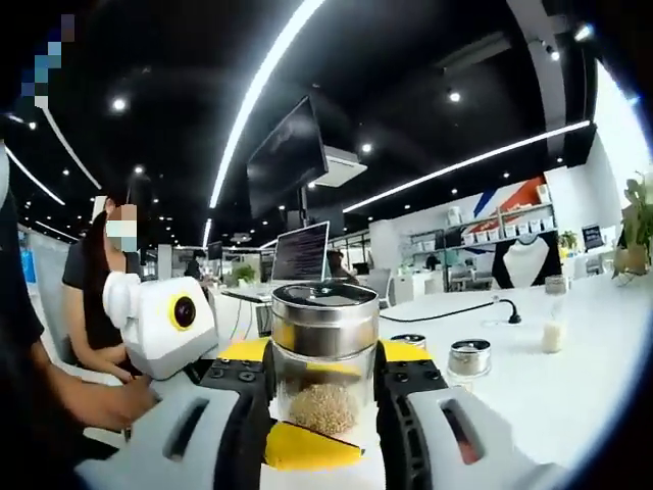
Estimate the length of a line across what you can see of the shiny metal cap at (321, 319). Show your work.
Actual size ≈ 4.9 cm
Edge pixels: (273, 319), (378, 319)
Apparent size = 378 - 273 = 105 px
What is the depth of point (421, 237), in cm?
525.8
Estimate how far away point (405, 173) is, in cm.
406.8
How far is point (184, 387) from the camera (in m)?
0.213
